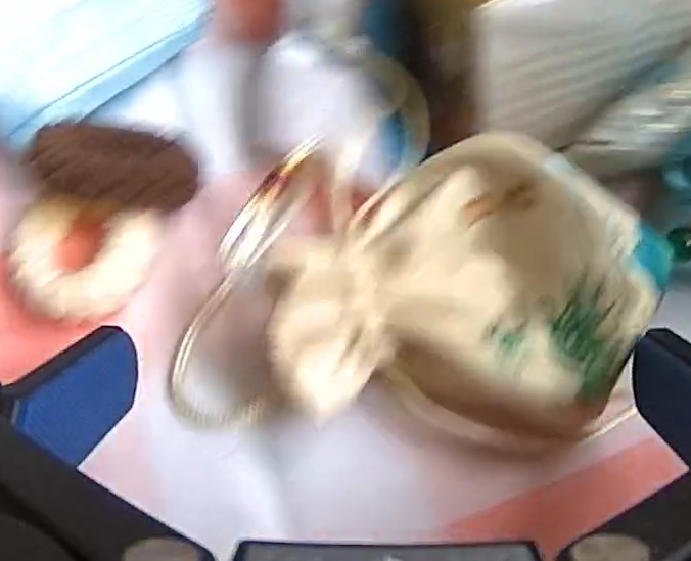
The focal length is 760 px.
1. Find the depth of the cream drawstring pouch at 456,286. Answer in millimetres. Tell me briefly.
The cream drawstring pouch at 456,286 appears at a camera distance of 147 mm.
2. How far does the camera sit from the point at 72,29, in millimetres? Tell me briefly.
The point at 72,29 appears at a camera distance of 213 mm.
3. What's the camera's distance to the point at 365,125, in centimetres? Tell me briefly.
Seen from the camera, the point at 365,125 lies at a depth of 20.5 cm.
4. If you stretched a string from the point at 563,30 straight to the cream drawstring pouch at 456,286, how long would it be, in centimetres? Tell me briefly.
Between the point at 563,30 and the cream drawstring pouch at 456,286, the distance is 7.3 cm.
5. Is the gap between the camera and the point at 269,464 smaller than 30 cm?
Yes.
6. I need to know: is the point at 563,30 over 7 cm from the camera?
Yes.
